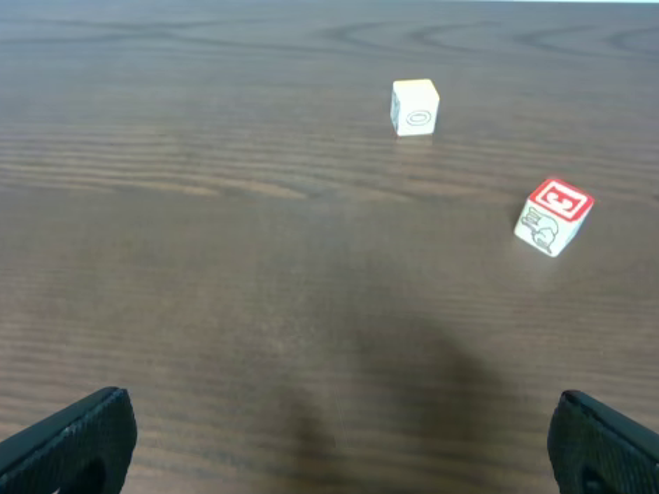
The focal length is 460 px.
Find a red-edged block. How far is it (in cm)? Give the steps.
Location: (556, 195)
Opposite edges: (539, 186), (585, 212)
Span in pixels = sqrt((585 - 539)**2 + (212 - 186)**2) = 53 px
Physical span ~ 2.9 cm
Distance = focal length * physical span / span in pixels = 460 * 2.9 / 53 = 25.2 cm
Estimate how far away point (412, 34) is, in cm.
47.6
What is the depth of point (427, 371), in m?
0.230
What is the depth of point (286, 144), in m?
0.353
